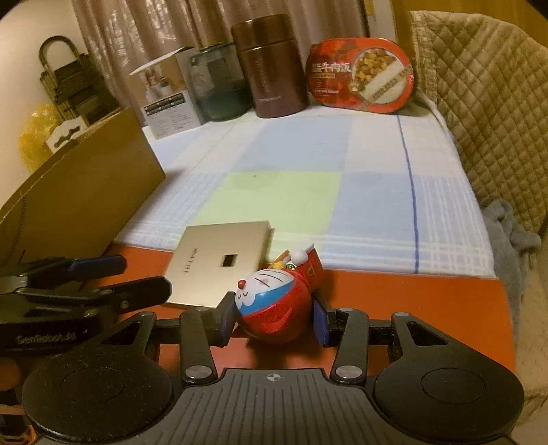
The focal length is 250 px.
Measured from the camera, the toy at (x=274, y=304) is eleven centimetres away.
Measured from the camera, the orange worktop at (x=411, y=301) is fifteen centimetres away.
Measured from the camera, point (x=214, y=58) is forty centimetres away.
